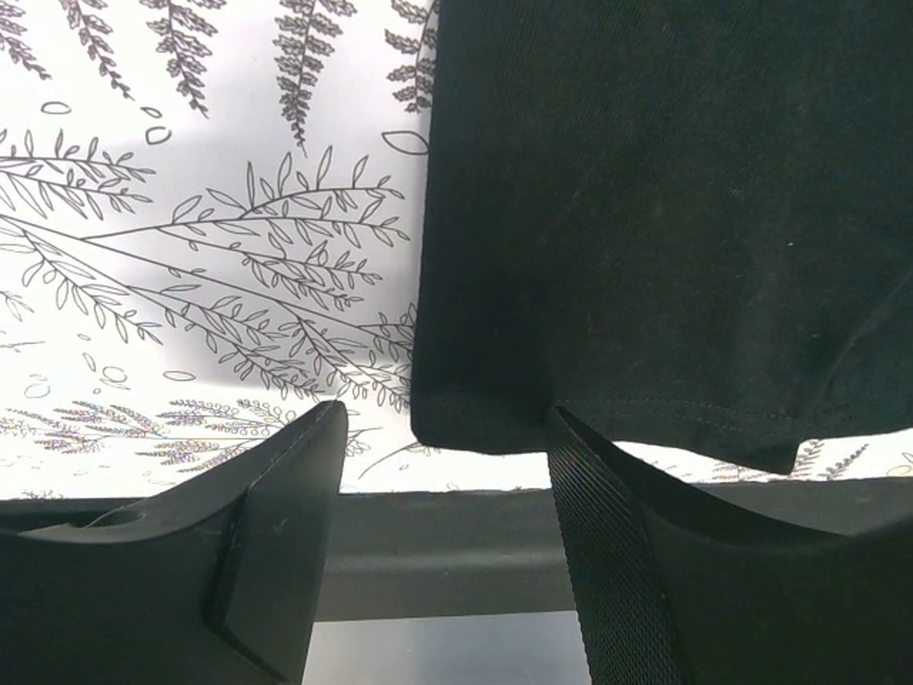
the black cloth located at (666, 256) left or right of hand = right
